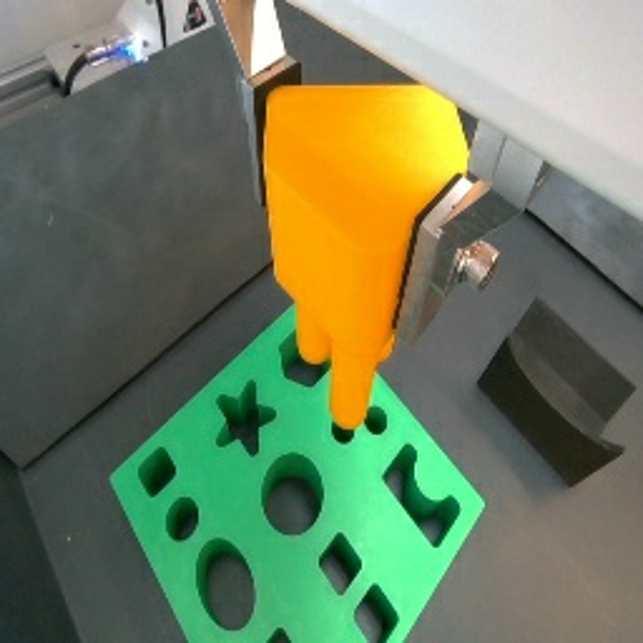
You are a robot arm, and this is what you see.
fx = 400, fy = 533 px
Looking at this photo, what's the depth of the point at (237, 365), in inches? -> Roughly 15.1 inches from the viewpoint.
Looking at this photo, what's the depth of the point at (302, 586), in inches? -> Roughly 12.0 inches from the viewpoint.
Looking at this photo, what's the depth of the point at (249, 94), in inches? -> Roughly 5.5 inches from the viewpoint.
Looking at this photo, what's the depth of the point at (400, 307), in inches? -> Roughly 5.2 inches from the viewpoint.
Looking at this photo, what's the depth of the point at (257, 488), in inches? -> Roughly 13.2 inches from the viewpoint.
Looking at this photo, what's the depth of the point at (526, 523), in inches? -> Roughly 15.1 inches from the viewpoint.
